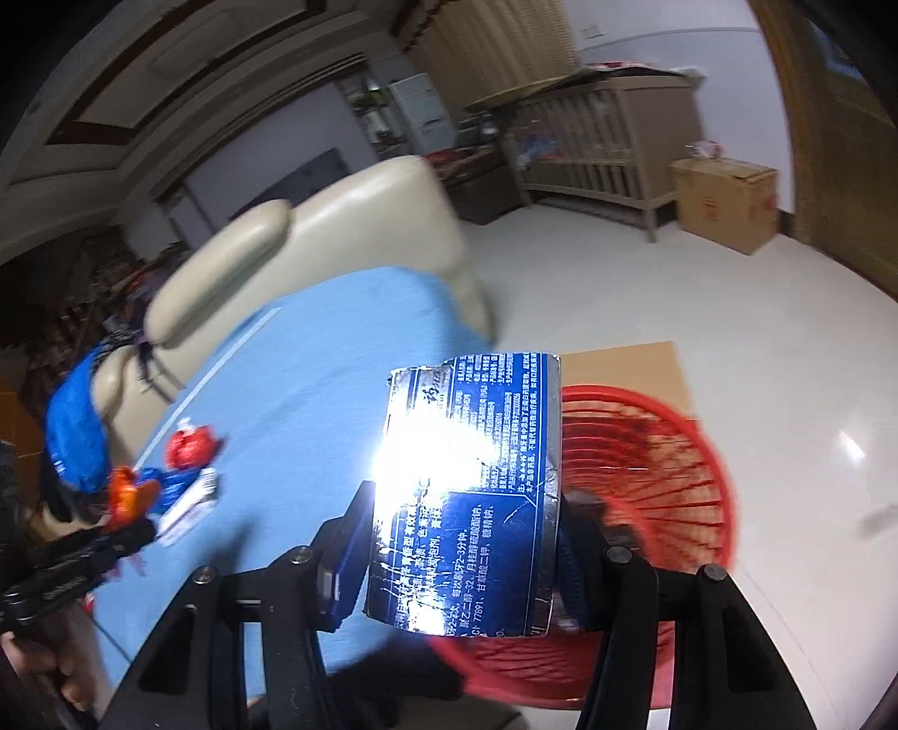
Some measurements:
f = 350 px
In the real world, how wide is the flattened blue box @ (471, 488)?
Answer: Somewhere near 5.3 centimeters.
Depth to the red basket @ (645, 478), please.
Answer: 29.0 centimeters from the camera.
Between the red basket @ (645, 478) and the flattened blue box @ (471, 488), how far is it?
Answer: It comes to 27.1 centimeters.
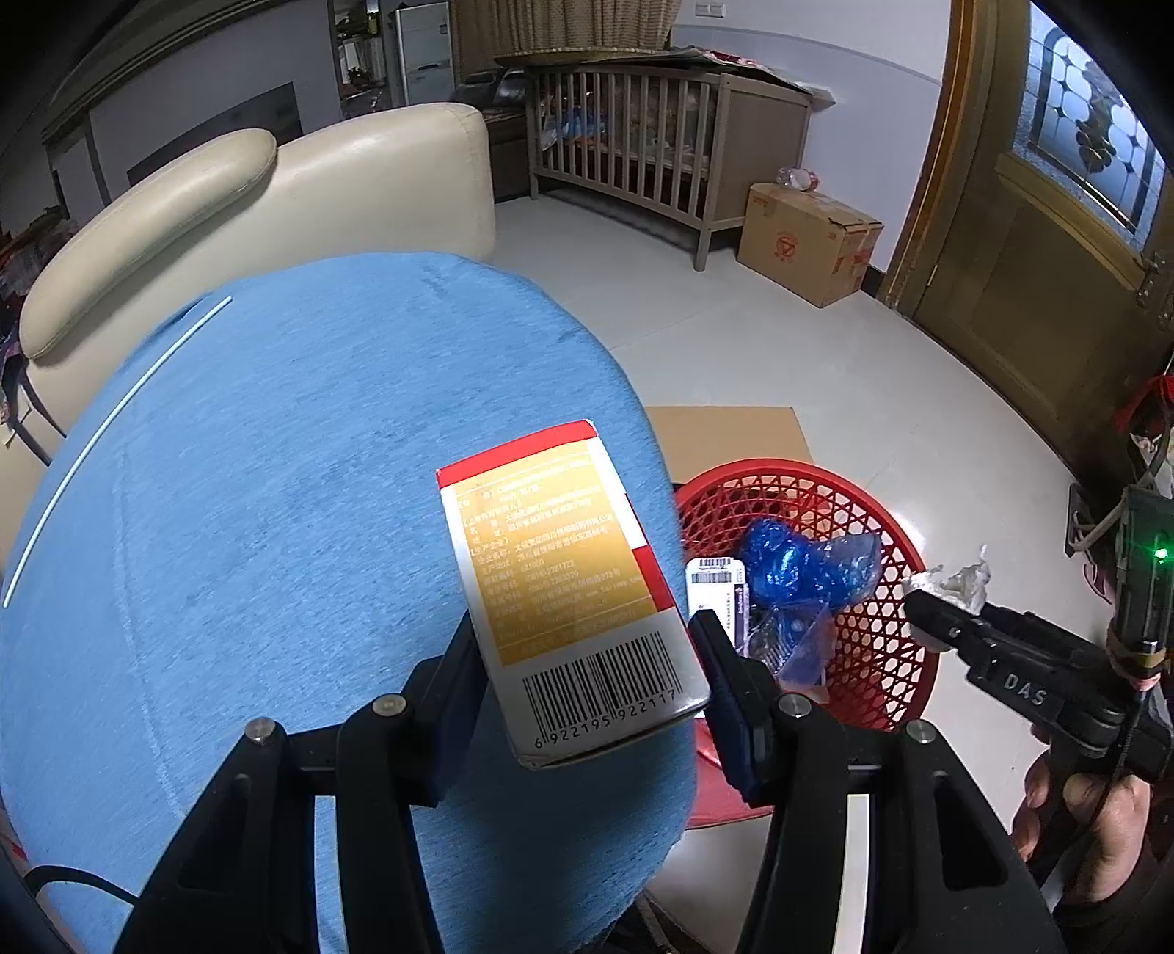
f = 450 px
Depth to the orange-and-red medicine box @ (566, 580), please.
Answer: 9.6 centimeters from the camera.
Between the wooden crib @ (661, 147) and the cardboard carton @ (808, 243), how far is it?
Answer: It comes to 68.7 centimeters.
